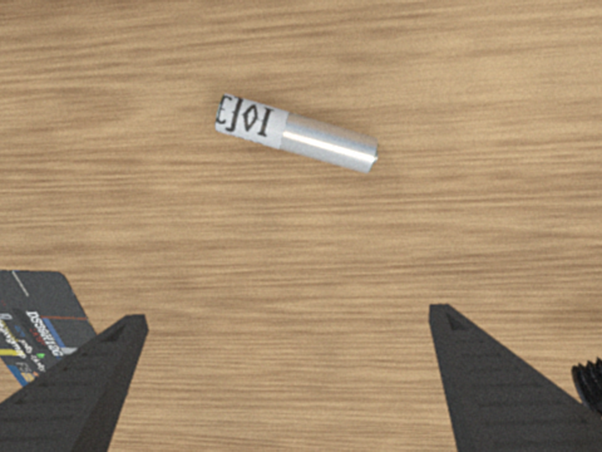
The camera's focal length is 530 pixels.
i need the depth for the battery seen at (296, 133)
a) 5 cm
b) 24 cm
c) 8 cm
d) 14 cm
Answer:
d)
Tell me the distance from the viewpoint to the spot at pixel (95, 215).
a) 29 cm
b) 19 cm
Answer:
b)
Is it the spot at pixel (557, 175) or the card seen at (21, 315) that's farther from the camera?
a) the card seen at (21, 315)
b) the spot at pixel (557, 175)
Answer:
a)
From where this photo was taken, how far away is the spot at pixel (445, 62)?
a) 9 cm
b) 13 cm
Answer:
b)
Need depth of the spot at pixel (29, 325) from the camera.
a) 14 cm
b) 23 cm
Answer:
b)
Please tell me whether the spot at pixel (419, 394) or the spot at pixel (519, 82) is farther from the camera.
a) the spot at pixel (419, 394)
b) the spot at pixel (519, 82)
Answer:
a)
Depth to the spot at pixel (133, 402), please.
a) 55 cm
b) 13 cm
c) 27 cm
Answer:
c)
